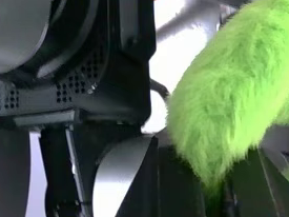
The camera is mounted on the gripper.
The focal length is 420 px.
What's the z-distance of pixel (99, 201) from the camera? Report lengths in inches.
~10.0 inches
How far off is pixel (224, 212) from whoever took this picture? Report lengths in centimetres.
~7.1 centimetres
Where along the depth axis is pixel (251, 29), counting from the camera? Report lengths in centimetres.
~8.0 centimetres
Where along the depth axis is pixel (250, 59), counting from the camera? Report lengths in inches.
~3.0 inches
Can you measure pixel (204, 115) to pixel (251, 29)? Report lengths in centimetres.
~2.1 centimetres
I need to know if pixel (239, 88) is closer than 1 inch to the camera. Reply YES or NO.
NO
